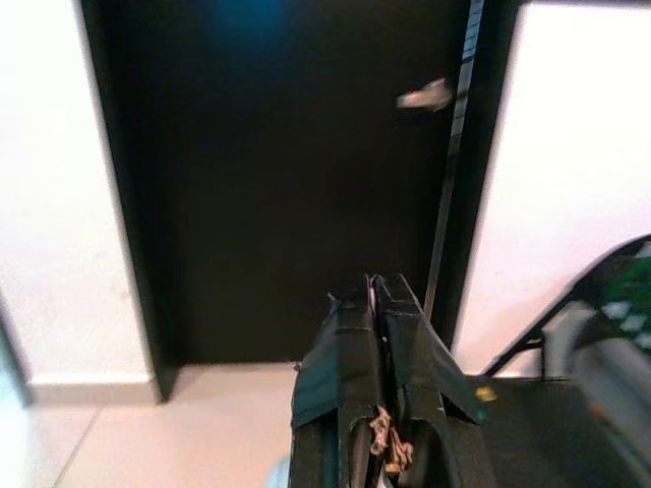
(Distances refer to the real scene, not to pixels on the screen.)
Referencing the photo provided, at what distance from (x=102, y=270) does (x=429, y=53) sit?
2.826 feet

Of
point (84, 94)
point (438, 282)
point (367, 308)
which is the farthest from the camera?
point (438, 282)

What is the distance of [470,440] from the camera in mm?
65

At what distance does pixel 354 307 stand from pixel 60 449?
1.118 meters

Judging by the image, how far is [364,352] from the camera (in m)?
0.075

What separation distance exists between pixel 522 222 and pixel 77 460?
1.091 meters

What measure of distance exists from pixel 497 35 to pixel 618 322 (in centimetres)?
53.4

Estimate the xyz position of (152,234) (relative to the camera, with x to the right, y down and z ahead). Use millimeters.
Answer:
(-405, -11, 951)

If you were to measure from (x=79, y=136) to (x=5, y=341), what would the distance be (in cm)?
61.3

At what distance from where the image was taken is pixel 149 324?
1.011 metres

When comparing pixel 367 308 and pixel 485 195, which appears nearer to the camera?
pixel 367 308

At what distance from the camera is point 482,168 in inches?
32.32

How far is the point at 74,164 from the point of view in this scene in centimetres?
84.8

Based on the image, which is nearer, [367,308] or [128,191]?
[367,308]

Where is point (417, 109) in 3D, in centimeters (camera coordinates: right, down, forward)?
(18.5, -26.6, 84.3)

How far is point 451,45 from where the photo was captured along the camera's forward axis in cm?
79.3

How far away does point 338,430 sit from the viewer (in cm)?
6.5

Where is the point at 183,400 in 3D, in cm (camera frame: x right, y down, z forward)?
(-36.8, 41.2, 105.0)

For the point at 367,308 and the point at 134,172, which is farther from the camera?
the point at 134,172

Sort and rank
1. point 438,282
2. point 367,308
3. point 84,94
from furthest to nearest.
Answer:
point 438,282 → point 84,94 → point 367,308

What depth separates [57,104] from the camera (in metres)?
0.796

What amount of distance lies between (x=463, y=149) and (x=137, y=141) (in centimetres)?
68.3

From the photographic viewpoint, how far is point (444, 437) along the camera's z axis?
62mm
